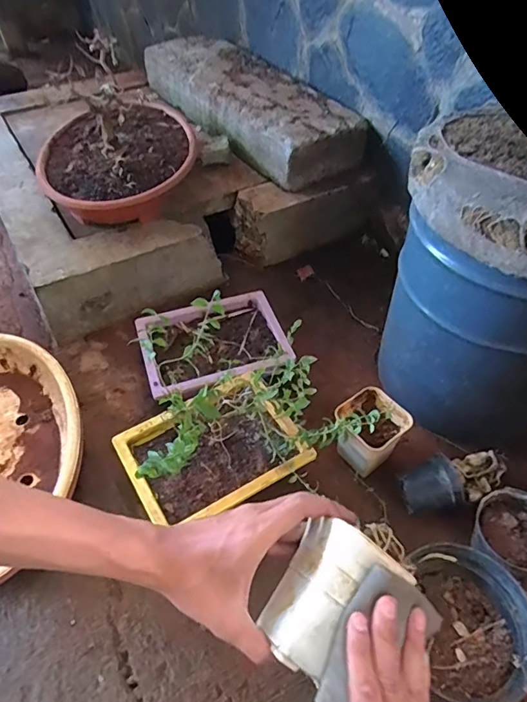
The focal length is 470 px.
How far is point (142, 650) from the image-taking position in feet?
1.78

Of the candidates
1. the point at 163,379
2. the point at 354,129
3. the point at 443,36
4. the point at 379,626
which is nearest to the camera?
the point at 379,626

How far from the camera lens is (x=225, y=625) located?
358 millimetres

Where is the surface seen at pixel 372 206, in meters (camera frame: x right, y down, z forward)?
(0.233, -0.310, 1.008)

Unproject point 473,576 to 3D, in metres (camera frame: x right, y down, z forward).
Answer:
(0.243, 0.260, 0.544)

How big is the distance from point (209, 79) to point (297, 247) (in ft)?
1.38

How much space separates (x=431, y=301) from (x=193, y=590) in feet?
1.43

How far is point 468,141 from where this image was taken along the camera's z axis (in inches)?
21.22

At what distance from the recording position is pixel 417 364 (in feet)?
2.20

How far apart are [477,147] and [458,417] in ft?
1.21

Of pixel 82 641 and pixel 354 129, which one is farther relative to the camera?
pixel 354 129

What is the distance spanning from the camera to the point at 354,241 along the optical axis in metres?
1.02

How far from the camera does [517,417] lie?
2.298 feet

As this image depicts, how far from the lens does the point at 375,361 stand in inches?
32.82

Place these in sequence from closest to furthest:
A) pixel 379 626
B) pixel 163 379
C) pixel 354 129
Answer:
pixel 379 626 → pixel 163 379 → pixel 354 129

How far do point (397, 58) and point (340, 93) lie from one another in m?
0.16

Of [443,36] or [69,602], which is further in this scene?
[443,36]

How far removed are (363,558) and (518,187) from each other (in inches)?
15.31

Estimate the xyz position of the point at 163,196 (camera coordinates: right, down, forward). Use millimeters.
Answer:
(-177, -274, 831)

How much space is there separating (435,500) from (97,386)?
547 millimetres

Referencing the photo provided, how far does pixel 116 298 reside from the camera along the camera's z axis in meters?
0.84

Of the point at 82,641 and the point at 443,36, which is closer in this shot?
the point at 82,641

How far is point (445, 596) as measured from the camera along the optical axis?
528mm
